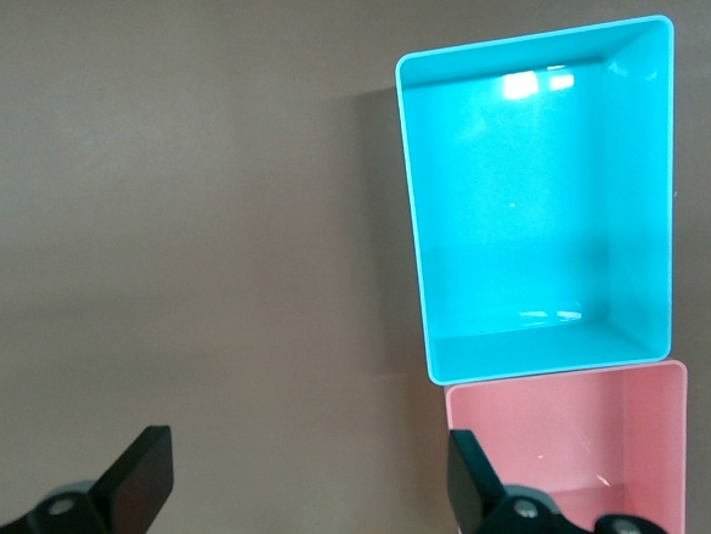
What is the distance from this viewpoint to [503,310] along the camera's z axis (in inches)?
22.24

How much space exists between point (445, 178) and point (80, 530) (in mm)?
490

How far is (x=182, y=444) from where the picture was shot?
24.09 inches

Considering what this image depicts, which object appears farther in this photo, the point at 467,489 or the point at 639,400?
the point at 639,400

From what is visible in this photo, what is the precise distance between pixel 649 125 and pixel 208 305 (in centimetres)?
50.8

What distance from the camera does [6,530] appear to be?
10.4 cm

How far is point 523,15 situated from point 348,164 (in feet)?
0.789

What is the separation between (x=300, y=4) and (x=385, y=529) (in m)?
0.656

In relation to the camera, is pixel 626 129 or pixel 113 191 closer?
pixel 626 129

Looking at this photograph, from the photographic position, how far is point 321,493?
62.2 centimetres

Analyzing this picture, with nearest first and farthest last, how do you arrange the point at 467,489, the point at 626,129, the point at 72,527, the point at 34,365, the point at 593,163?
the point at 72,527, the point at 467,489, the point at 626,129, the point at 593,163, the point at 34,365

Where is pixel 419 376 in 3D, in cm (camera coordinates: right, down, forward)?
(7.9, 13.5, 58.3)

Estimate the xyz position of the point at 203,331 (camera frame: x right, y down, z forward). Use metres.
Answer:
(-0.188, 0.080, 0.578)

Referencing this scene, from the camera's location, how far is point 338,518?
24.79 inches

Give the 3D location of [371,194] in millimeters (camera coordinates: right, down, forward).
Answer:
(18, -83, 538)

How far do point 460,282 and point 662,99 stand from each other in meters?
0.265

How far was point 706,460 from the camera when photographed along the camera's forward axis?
0.595 meters

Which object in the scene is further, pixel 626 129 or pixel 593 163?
pixel 593 163

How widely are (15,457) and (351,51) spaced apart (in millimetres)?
683

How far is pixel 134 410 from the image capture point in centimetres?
60.3

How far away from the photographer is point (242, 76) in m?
0.514

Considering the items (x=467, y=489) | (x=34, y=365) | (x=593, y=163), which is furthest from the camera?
(x=34, y=365)

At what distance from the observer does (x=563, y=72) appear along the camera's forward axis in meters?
0.506
